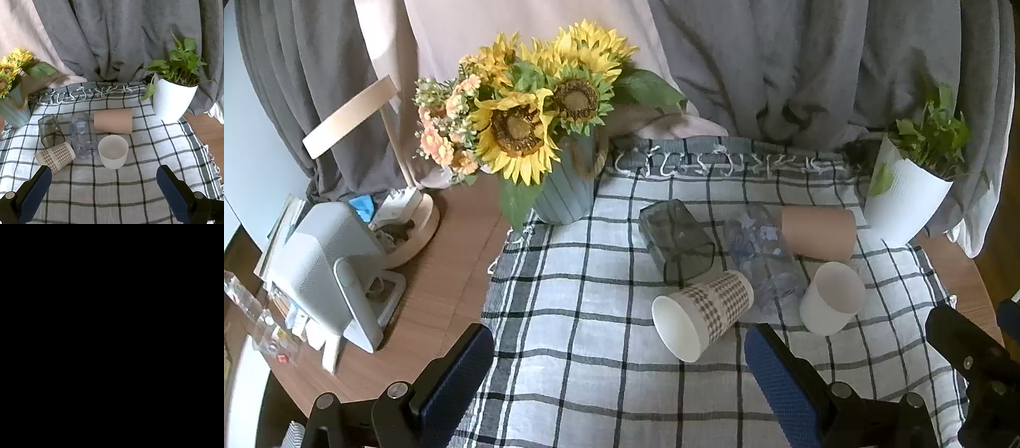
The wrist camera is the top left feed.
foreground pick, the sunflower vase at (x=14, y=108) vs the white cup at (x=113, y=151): the white cup
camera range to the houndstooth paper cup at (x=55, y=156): 31.2 cm
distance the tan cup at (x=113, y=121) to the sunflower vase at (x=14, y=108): 33.3 cm
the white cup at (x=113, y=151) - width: 6.3 cm
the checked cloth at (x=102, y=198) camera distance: 28.1 cm
